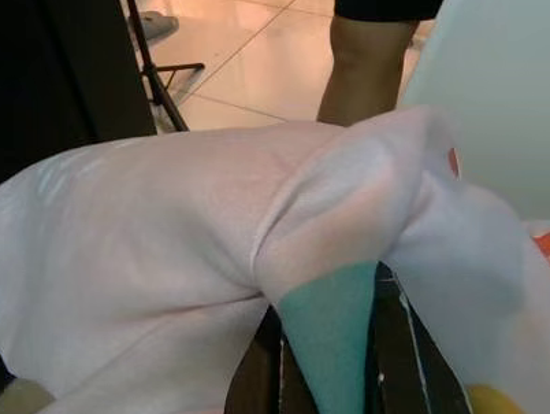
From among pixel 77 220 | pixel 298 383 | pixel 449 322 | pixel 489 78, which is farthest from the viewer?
pixel 489 78

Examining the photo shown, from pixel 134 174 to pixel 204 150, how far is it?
2.3 cm

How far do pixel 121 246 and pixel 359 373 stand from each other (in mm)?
76

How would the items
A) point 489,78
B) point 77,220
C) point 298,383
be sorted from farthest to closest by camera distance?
point 489,78
point 77,220
point 298,383

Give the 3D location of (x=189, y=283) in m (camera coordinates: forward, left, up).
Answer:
(0.112, 0.017, -0.015)

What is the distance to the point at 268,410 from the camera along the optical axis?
0.231ft

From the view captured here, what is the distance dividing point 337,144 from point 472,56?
29.5 centimetres

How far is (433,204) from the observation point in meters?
0.103

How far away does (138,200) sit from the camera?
0.431 ft

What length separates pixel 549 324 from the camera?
0.105 metres

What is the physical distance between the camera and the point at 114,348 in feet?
0.424

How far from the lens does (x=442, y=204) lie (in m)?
0.103

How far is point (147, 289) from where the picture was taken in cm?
12.1

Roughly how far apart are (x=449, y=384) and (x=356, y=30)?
2.241ft

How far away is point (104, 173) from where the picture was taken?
15.3cm

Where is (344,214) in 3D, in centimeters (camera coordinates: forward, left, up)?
(9.2, -1.2, -0.1)

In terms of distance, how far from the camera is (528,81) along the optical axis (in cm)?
35.7

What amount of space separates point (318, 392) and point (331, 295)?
0.014 metres

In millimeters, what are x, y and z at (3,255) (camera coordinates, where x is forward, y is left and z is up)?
(185, 89, -16)

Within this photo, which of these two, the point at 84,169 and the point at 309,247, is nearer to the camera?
the point at 309,247

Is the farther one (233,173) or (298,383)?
(233,173)

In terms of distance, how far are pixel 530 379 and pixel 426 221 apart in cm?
3.5

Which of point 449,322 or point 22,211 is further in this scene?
point 22,211
